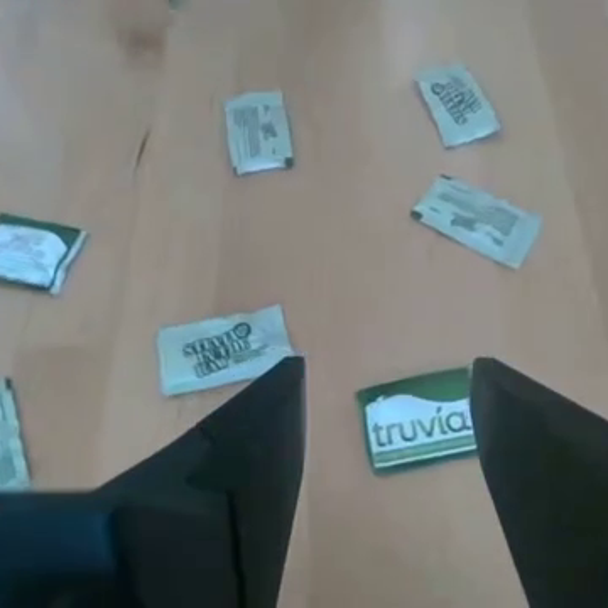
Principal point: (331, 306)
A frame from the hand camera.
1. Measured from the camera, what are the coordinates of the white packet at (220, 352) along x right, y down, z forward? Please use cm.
(-5.0, 2.3, 26.2)
